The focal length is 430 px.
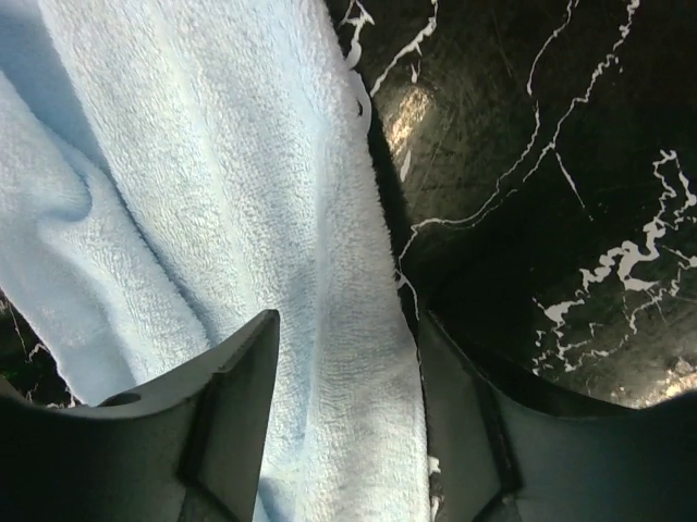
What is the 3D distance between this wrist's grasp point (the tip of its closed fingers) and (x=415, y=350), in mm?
27

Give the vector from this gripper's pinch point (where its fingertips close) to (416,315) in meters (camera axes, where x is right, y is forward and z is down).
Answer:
(0.025, 0.004, -0.001)

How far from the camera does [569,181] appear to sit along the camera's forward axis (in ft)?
0.40

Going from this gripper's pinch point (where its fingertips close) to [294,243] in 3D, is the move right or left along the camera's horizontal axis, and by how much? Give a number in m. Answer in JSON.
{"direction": "left", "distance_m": 0.020}

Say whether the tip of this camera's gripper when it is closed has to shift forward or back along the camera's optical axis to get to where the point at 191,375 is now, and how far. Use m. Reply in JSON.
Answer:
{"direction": "back", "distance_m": 0.060}

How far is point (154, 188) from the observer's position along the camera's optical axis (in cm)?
17.1

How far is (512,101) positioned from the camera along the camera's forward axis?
4.80 inches

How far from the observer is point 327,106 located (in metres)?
0.13

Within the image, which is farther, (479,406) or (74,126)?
(74,126)

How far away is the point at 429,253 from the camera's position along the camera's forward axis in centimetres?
14.5

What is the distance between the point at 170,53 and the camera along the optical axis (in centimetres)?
15.3

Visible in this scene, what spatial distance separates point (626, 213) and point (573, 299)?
2.9 centimetres

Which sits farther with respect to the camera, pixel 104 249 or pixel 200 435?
pixel 104 249

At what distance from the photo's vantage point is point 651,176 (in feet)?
0.37

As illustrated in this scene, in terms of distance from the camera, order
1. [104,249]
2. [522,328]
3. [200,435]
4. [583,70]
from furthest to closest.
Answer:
[104,249], [522,328], [583,70], [200,435]

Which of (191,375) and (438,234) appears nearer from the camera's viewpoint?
(191,375)

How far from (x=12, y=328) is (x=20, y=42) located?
0.20 metres

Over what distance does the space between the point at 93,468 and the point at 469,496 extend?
2.83 inches

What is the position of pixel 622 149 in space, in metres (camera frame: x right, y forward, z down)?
(0.073, 0.114, -0.032)

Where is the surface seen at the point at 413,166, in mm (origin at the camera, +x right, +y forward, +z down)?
(20, 139, -32)

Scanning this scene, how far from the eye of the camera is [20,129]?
0.17m

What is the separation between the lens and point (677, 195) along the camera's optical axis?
11.2 cm

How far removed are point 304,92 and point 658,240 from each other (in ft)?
0.37

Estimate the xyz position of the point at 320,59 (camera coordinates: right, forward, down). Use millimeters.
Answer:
(-10, 131, -64)

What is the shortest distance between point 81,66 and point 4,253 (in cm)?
8.5

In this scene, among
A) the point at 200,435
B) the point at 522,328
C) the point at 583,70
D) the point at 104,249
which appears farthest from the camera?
the point at 104,249

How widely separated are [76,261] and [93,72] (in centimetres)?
7.5
